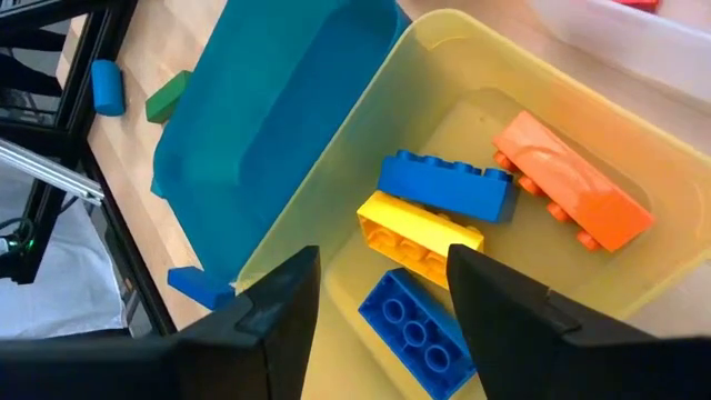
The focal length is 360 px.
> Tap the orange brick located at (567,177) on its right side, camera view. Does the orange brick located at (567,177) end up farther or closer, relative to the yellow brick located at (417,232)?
closer
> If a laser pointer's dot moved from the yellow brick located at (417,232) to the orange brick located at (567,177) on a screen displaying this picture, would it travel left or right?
right
